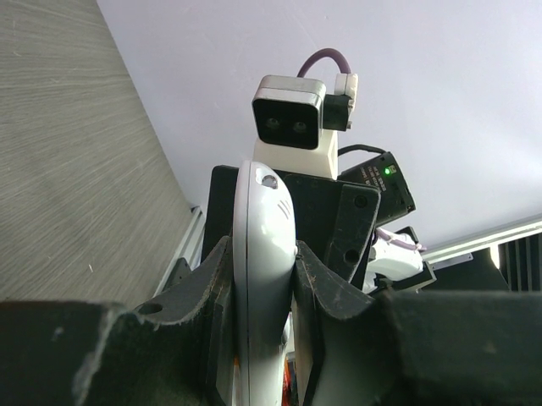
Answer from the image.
Question: depth from camera for the spot at (173, 170)
In centimetres, please. Number only.
Answer: 70

Question: Is the spot at (5, 135) out past 69 cm from the camera? Reply YES or NO.
Answer: NO

Question: What's the 3D distance the spot at (439, 110) to the spot at (376, 90) (centimetres)? Number only.
Answer: 14

Question: nearer the camera? the spot at (291, 43) or the spot at (424, 392)
Answer: spot at (424, 392)

Question: The spot at (213, 134) is how far from the camera (centimetres)? Number only.
Answer: 68

Question: How far into the scene is the spot at (439, 110), counting from the camera (centimetres)? Number only.
Answer: 68

